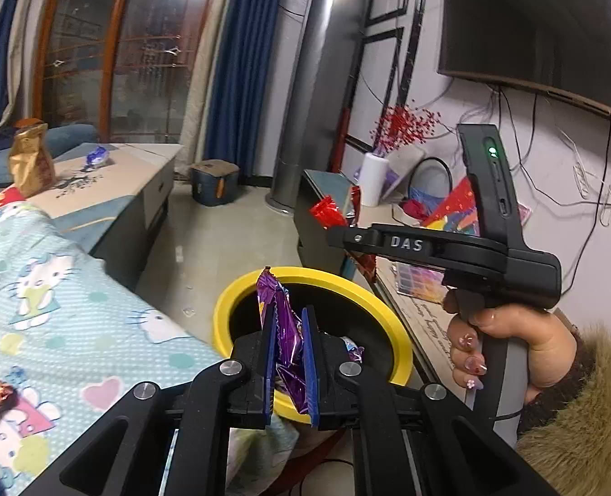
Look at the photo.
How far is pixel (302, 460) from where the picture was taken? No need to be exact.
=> 386 millimetres
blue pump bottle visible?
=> no
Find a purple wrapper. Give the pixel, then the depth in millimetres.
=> (287, 345), 108 millimetres
